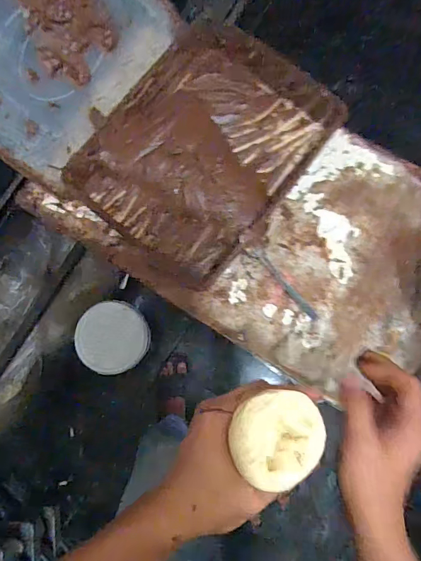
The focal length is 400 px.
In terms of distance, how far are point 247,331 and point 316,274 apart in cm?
14.0

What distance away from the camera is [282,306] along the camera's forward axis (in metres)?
0.63

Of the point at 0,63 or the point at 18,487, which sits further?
the point at 18,487

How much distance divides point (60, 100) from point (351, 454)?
2.000 ft

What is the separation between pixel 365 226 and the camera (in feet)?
2.11

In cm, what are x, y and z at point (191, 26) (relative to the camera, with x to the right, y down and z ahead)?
(-3.1, -41.6, 65.8)

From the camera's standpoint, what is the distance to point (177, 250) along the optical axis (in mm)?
647

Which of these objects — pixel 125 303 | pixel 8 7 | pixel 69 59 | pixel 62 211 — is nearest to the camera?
pixel 8 7

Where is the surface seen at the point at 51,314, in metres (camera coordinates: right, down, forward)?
(-0.548, 0.118, 1.386)

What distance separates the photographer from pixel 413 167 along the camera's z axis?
65.7 centimetres

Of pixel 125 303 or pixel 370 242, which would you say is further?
pixel 125 303

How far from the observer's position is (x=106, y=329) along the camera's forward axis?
131.1 centimetres

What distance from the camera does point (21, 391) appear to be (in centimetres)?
136.8

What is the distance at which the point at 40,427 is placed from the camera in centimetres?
142.4

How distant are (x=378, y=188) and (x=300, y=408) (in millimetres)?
467

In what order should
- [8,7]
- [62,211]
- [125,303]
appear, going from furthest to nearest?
[125,303] > [62,211] > [8,7]

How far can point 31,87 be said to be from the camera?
58.6 cm

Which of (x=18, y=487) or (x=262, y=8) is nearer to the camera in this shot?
(x=262, y=8)

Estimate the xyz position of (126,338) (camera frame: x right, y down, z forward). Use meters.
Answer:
(-0.278, 0.191, 1.329)

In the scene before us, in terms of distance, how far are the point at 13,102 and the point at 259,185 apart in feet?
1.26

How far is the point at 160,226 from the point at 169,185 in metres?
0.07

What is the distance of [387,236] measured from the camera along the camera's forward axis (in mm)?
637

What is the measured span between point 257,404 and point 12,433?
135.6 cm
